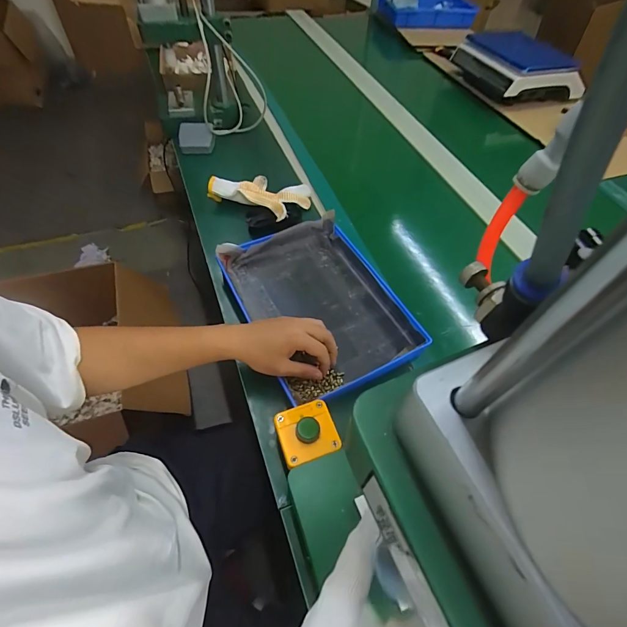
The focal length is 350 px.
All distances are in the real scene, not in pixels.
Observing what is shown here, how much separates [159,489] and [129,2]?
1359 millimetres

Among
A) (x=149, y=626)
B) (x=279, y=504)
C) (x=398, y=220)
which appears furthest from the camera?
(x=398, y=220)

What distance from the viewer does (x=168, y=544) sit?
1.304 ft

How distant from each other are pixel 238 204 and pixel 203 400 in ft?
3.156

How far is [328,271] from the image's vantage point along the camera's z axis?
658 millimetres

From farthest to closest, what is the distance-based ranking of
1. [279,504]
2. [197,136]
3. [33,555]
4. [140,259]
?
[140,259], [197,136], [279,504], [33,555]

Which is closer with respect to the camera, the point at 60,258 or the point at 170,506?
the point at 170,506

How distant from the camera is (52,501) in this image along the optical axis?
25.6cm

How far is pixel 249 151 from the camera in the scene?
2.927 feet

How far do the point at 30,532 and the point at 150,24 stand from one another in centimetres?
91.6

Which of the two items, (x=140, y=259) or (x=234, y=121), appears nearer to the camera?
(x=234, y=121)

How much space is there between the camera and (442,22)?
1.528 m

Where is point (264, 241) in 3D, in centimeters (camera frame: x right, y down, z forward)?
(-9.0, -13.2, 65.5)

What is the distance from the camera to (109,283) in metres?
1.141

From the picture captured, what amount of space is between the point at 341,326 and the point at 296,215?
302mm

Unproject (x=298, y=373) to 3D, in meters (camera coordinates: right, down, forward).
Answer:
(-0.020, 0.082, 0.480)

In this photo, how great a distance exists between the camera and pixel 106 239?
1.736 meters

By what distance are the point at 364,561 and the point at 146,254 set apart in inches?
69.23

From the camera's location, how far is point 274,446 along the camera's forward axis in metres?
0.474

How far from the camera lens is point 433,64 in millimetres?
1256

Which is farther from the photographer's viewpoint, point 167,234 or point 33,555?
point 167,234

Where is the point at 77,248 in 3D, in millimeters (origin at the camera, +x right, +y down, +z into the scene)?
(-1154, -318, 1756)

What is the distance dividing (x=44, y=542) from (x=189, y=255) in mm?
1541
